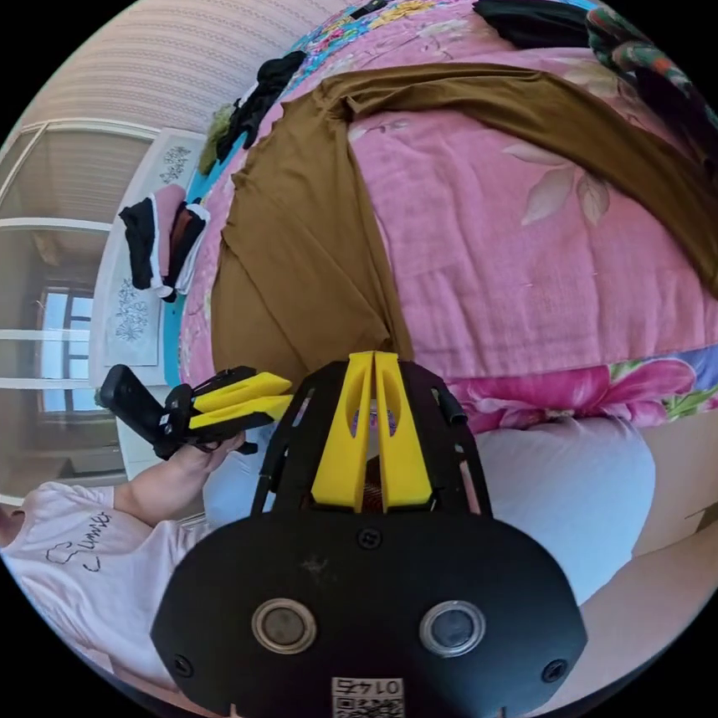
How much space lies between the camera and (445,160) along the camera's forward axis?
14.0cm

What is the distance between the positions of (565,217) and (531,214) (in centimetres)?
2.3

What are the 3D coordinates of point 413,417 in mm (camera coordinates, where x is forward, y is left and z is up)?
(81, -19, -21)

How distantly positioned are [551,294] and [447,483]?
0.415ft

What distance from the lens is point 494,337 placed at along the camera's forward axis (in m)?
0.14

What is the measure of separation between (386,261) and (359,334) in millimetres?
65

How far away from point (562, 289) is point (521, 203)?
0.203 feet

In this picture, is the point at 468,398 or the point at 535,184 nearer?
the point at 535,184

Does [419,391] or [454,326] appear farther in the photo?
[454,326]

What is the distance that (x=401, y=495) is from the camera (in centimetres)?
5.8

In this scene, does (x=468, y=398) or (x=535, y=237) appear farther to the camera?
(x=468, y=398)

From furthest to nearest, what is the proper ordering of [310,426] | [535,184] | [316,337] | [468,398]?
1. [316,337]
2. [468,398]
3. [535,184]
4. [310,426]

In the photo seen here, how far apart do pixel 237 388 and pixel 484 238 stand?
219 mm

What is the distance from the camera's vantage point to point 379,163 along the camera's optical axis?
17.9 cm

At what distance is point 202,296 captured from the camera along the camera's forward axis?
1.651 feet

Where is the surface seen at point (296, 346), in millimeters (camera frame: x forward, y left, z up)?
(255, 69, 13)

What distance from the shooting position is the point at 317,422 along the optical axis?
8.1 cm

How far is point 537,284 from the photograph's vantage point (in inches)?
4.43

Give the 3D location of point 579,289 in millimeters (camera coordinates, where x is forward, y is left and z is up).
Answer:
(97, -130, 41)

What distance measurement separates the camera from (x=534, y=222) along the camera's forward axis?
10.6cm

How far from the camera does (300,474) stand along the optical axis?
6.4 centimetres

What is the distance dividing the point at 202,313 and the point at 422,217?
547 mm

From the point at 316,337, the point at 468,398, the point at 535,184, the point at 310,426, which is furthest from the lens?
the point at 316,337
